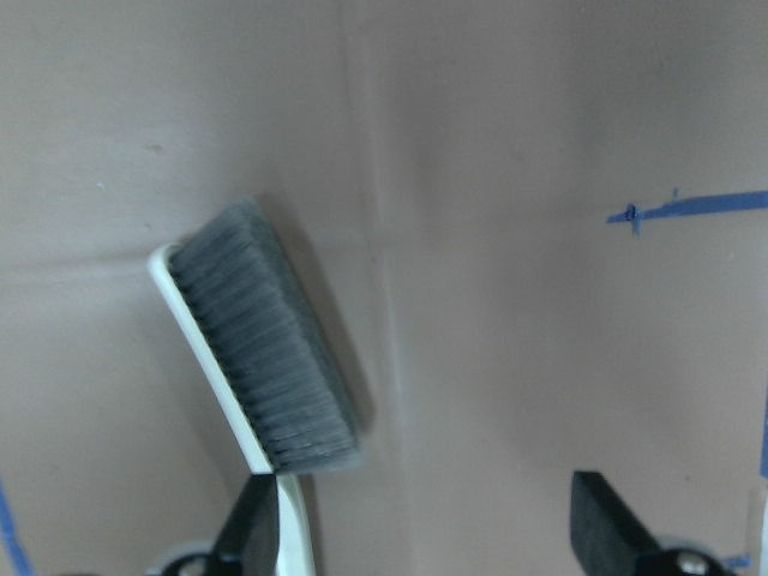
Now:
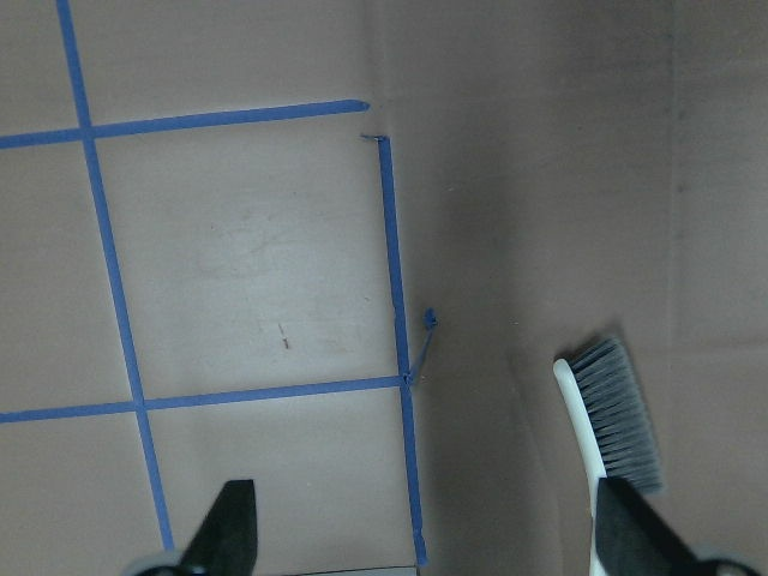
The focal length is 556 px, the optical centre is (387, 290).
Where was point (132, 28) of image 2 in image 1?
out of view
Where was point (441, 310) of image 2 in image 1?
hidden
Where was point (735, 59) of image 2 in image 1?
out of view
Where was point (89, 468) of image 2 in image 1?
out of view
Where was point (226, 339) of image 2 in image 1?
out of view
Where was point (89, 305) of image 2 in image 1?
out of view
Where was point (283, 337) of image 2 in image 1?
out of view
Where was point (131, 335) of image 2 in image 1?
out of view
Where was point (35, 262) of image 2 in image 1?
out of view
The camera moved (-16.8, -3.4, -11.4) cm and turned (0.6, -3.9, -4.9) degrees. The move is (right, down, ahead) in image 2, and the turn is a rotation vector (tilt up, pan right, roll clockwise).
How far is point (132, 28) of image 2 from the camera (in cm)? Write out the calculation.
Same point in image 1: out of view, so can't triangulate
Depth ~ 44.1 cm
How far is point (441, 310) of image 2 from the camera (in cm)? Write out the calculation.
Same point in image 1: hidden, so can't triangulate
Depth ~ 48.9 cm
